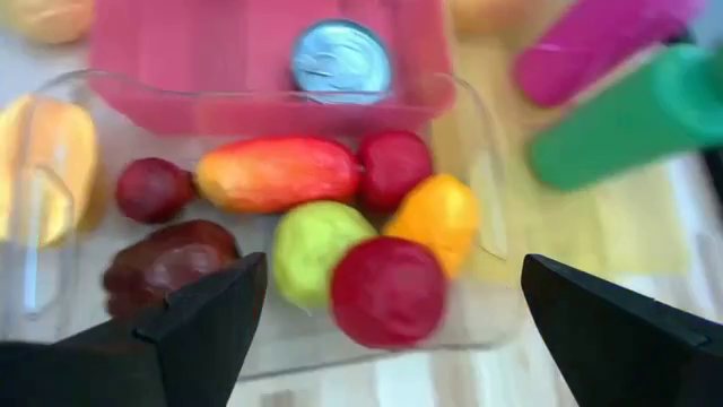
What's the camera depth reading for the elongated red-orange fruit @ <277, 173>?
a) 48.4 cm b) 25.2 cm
b
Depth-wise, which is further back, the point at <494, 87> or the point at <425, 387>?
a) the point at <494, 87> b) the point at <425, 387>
a
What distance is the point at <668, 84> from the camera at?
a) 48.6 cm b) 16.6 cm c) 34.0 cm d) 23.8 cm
d
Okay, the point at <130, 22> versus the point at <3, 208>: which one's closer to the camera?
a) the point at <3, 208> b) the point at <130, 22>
a
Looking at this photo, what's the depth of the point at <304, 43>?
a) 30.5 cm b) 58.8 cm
a
